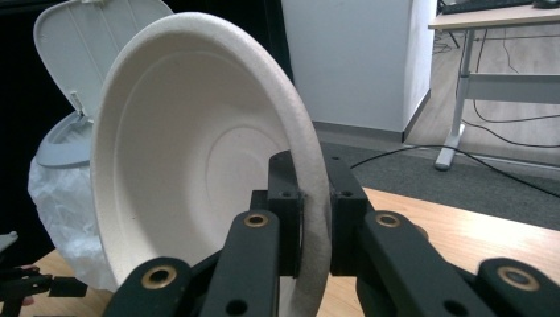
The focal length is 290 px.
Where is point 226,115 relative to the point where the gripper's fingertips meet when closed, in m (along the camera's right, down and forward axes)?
(-0.041, -0.033, 0.065)

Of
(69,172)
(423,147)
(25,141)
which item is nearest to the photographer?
(69,172)

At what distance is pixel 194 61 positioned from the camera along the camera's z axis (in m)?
0.152

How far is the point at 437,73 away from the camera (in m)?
2.662

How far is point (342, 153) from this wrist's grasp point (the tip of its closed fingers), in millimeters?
1724

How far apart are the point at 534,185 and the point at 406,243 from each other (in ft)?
5.430

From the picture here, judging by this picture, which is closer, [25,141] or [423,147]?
[25,141]

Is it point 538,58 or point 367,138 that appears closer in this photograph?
point 367,138

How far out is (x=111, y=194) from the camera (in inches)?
7.44

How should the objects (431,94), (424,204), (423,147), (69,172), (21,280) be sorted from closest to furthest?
(69,172)
(21,280)
(424,204)
(423,147)
(431,94)

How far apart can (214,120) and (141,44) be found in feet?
0.195

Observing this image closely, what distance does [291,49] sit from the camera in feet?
6.181

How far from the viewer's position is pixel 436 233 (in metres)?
0.420

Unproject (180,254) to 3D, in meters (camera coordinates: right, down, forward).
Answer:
(-0.066, 0.064, 0.192)

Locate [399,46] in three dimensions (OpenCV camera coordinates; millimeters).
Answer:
(633, -588, 1508)

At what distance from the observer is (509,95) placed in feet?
4.774

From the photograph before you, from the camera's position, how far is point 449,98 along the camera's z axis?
2.168 metres

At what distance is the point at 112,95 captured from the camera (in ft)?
0.566

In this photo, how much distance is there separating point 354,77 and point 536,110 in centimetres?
121.2

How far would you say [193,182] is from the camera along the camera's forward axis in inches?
7.70

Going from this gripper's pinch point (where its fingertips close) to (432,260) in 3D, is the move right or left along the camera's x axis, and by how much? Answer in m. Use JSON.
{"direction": "right", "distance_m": 0.022}

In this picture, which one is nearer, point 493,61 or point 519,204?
point 519,204

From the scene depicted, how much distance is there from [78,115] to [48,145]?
10.1 cm

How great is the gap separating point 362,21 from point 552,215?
1.226 metres

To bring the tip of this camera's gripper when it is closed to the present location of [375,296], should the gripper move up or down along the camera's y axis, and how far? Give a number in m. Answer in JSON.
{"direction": "down", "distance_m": 0.027}

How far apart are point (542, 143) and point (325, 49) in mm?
1290

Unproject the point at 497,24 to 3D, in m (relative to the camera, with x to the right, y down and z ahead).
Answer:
(0.795, -0.488, 1.040)
